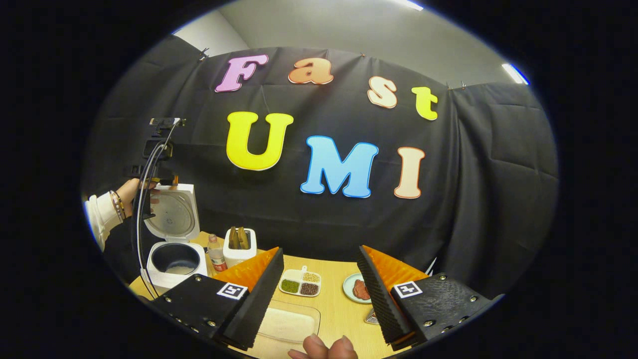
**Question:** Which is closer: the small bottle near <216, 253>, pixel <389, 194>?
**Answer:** The small bottle near <216, 253>

